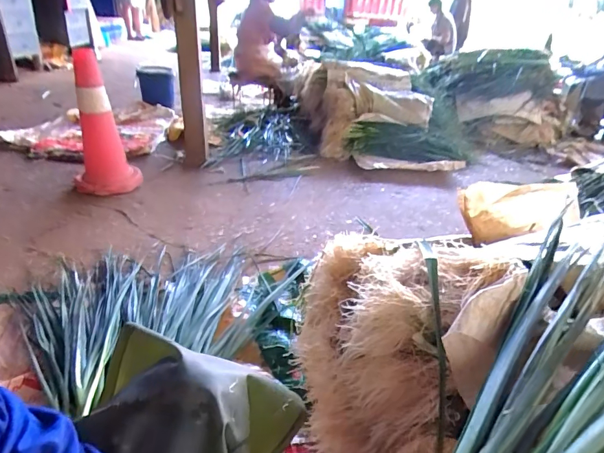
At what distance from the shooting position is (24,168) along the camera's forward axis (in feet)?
6.293

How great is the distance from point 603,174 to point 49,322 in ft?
7.240

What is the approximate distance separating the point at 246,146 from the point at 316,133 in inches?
22.45

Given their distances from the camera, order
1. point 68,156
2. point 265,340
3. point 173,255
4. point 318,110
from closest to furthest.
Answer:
point 265,340, point 173,255, point 68,156, point 318,110

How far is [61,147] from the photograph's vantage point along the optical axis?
2.175 meters

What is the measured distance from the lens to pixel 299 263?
4.168 ft

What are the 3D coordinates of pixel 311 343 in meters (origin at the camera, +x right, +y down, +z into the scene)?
(0.016, 0.204, 0.709)

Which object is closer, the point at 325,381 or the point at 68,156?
the point at 325,381

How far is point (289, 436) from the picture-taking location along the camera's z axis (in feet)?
1.554

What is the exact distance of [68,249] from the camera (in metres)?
1.372

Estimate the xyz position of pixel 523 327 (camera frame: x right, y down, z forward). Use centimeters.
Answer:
(25.5, 11.7, 47.1)

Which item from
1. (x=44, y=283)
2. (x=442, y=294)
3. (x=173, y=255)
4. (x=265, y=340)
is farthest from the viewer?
(x=173, y=255)

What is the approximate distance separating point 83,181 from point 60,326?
0.933m

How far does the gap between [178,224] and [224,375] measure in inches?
52.53

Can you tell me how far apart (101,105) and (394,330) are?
1.552 m

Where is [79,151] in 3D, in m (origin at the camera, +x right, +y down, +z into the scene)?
(-1.158, -0.390, 2.130)

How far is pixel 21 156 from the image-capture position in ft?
6.576

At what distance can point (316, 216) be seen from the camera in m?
1.711

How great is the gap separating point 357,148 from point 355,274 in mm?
1939

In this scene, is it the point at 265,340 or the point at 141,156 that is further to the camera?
the point at 141,156

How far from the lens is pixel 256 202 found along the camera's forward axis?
1.839m

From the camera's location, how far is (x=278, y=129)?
2754mm

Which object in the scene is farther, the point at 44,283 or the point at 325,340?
the point at 44,283
